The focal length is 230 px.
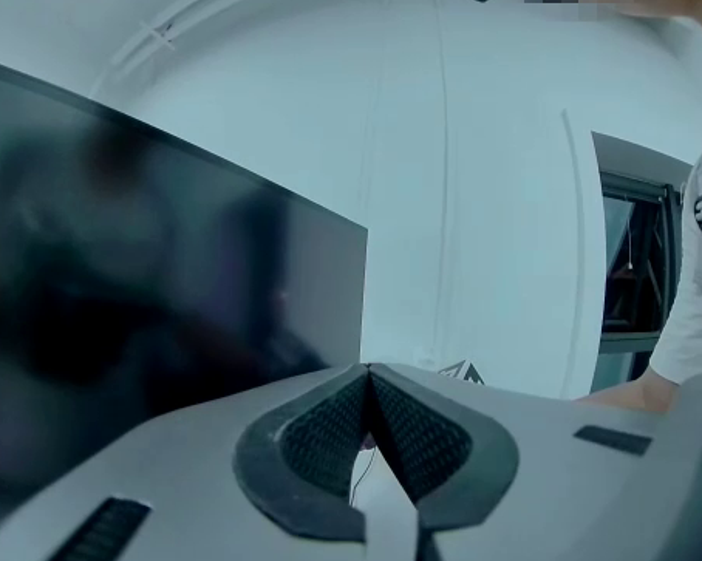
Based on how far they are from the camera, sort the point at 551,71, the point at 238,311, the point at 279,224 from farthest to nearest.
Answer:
the point at 551,71
the point at 279,224
the point at 238,311

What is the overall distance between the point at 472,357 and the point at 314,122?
3.888 ft

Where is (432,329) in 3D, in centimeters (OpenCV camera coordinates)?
(28.3, 17.9, 79.3)

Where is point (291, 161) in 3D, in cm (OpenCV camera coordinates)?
(-28.2, -54.0, 97.6)

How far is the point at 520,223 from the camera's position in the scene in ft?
2.223

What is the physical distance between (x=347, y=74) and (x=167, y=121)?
5.100ft

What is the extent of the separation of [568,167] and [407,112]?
0.679 m

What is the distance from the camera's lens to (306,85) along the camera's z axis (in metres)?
0.954

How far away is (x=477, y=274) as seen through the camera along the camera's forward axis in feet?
2.415

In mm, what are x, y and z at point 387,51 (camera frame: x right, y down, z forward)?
(159, -1108, 813)

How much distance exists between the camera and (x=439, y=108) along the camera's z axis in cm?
75.1

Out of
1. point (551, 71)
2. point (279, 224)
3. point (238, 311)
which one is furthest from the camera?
point (551, 71)

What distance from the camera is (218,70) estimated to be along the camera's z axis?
1197 mm

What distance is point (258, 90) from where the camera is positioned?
1058mm

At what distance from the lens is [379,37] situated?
32.43 inches

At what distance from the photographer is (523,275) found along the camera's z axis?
0.680 metres

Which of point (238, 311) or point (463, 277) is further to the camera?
point (463, 277)

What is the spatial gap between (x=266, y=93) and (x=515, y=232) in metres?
1.424

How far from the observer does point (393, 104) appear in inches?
31.99

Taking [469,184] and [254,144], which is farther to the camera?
[254,144]

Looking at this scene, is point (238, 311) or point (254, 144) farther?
point (254, 144)

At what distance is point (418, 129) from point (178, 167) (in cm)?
93.5

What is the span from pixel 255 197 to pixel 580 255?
96.6cm
